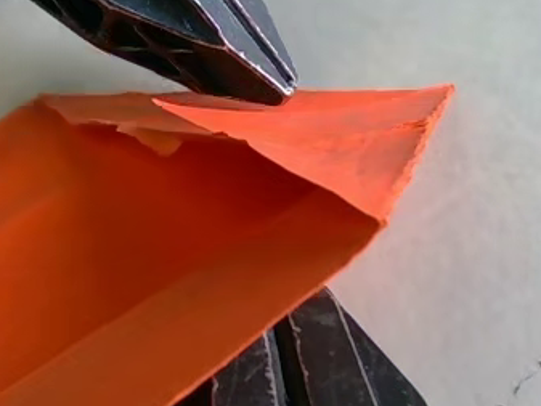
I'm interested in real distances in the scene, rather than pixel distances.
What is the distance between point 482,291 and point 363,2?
0.285 feet

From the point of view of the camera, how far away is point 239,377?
0.217 feet

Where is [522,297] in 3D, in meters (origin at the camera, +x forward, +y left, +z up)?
(0.120, -0.046, -0.018)

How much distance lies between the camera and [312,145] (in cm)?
11.4

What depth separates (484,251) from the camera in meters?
0.126

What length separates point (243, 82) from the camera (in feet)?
0.425

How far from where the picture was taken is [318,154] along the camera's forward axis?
11.1cm

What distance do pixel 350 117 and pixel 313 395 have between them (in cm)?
7.0

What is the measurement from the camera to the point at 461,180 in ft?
0.445

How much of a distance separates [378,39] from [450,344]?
0.081 metres

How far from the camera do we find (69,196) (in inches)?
5.42

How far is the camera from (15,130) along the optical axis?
0.514ft

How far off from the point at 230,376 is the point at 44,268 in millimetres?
74

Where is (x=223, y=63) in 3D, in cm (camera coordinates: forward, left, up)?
(12.6, 1.0, 2.8)

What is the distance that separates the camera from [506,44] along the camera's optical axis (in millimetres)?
158

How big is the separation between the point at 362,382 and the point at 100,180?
90mm

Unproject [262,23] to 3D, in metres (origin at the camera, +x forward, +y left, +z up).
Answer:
(0.131, 0.002, 0.037)

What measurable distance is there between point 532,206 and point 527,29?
53 millimetres
